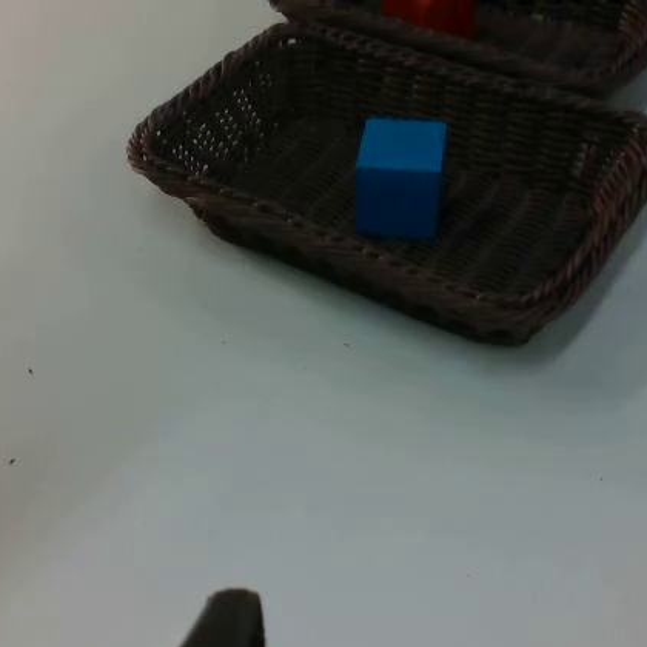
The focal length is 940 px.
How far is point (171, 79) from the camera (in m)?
0.737
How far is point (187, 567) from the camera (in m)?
0.449
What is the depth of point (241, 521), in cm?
46.4
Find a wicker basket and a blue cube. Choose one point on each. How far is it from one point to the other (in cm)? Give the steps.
Wicker basket: at (550, 170), depth ≈ 59.2 cm
Blue cube: at (401, 157), depth ≈ 54.5 cm
Offset in the image plane ≈ 9.8 cm
Depth offset = 59.2 − 54.5 = 4.7 cm
Total distance = √(offset in the image plane² + depth offset²) = √(9.8² + 4.7²) = 10.9 cm
